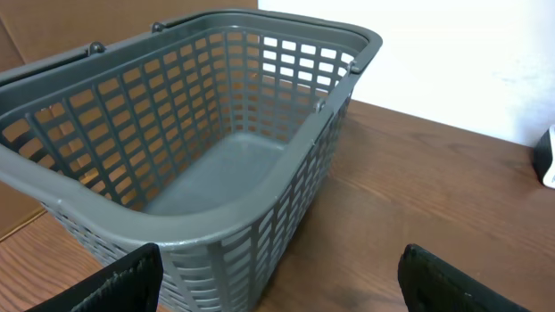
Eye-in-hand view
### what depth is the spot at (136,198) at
approx. 45 cm

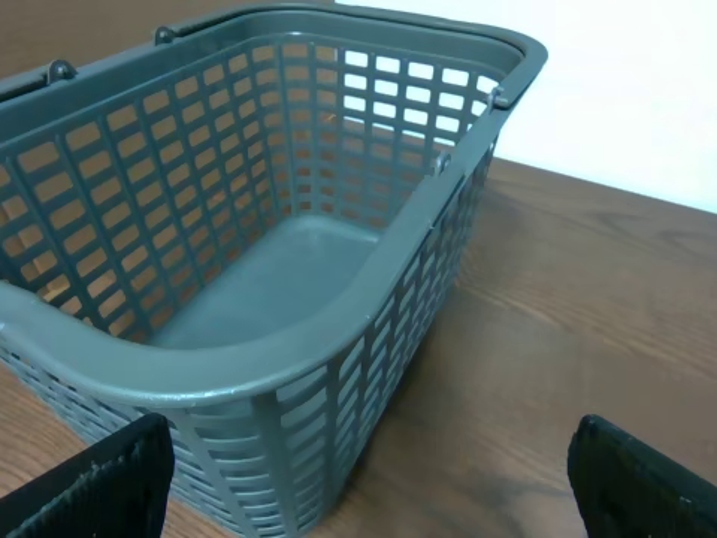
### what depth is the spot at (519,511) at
approx. 38 cm

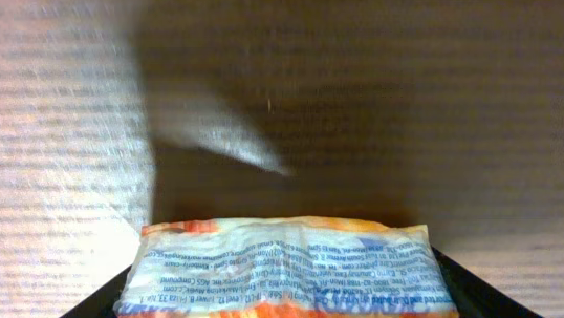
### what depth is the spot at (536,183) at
approx. 8 cm

